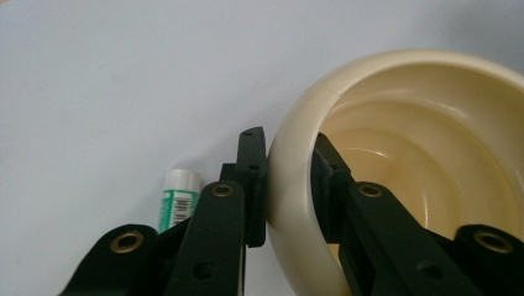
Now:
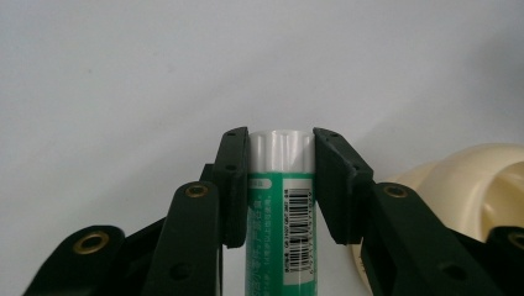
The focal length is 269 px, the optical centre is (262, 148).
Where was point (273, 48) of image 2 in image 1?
[215, 50]
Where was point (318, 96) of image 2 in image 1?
[259, 92]
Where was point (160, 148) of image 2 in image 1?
[101, 155]
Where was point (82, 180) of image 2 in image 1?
[27, 191]
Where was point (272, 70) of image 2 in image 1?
[213, 71]
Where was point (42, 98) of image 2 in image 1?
out of view
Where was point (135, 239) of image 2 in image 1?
on the gripper
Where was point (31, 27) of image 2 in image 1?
out of view
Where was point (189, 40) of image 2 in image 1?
[133, 50]
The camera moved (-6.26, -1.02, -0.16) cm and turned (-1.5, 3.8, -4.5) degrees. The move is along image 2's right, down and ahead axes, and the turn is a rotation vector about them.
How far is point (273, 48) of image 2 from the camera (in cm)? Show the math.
Match in image 1: (215, 50)
Lens distortion: small
Corrected for the turn = (215, 50) rotated by (1.5, -3.8, 4.5) degrees = (204, 36)
Parallax in x = 204 - 273 = -69 px
Pixels from centre = 204 - 262 = -58 px
Depth = (focal length * move right - pixels from centre * move ahead) / parallax = (269 * (-6.26) - (-58) * (-0.16)) / (-69) = (-1683.94 - 9.28) / (-69) = -1693.22 / (-69) = 24.5 cm
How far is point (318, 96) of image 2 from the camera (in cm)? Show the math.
Match in image 1: (259, 92)
Lens distortion: small
Corrected for the turn = (259, 92) rotated by (1.5, -3.8, 4.5) degrees = (246, 84)
Parallax in x = 246 - 318 = -72 px
Pixels from centre = 246 - 262 = -16 px
Depth = (focal length * move right - pixels from centre * move ahead) / parallax = (269 * (-6.26) - (-16) * (-0.16)) / (-72) = (-1683.94 - 2.56) / (-72) = -1686.5 / (-72) = 23.4 cm
